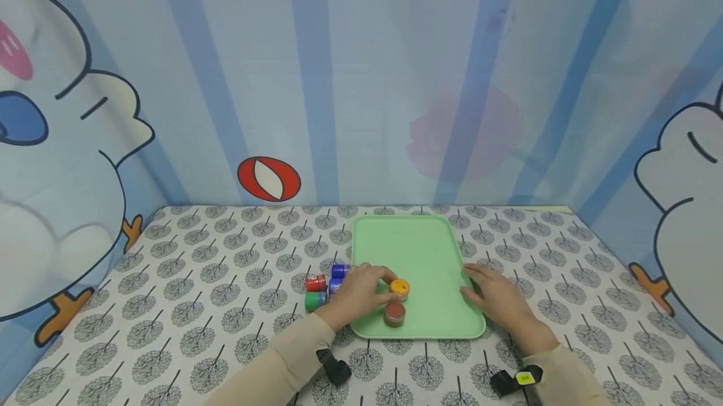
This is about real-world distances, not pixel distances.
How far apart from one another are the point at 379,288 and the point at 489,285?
18.4 cm

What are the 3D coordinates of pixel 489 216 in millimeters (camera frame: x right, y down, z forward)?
(302, 34, 695)

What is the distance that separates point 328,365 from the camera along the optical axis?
387mm

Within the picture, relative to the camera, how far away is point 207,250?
0.59 meters

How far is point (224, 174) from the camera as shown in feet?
2.17

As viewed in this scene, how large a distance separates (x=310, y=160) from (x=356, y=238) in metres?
0.21

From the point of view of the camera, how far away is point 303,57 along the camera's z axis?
0.49 meters

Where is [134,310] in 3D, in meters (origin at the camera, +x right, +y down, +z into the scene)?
(-0.379, 0.197, 0.485)

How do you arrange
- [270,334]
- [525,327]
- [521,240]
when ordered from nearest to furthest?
[525,327], [270,334], [521,240]

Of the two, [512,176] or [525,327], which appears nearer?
[525,327]

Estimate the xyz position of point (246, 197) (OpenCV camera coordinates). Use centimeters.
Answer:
(-28.0, -1.5, 70.6)

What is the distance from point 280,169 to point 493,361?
0.55 metres

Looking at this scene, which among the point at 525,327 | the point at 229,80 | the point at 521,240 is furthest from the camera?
the point at 521,240

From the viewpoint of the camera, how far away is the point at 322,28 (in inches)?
18.11

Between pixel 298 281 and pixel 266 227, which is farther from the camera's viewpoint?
pixel 266 227

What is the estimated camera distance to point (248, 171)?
65.2cm

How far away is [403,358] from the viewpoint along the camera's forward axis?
436mm

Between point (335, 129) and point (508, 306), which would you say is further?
point (335, 129)

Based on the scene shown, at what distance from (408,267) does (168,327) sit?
16.44 inches

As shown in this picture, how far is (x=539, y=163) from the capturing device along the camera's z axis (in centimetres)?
64.7

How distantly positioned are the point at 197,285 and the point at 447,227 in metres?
0.51

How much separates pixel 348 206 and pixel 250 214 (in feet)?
0.75

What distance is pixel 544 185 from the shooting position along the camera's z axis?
2.247 ft
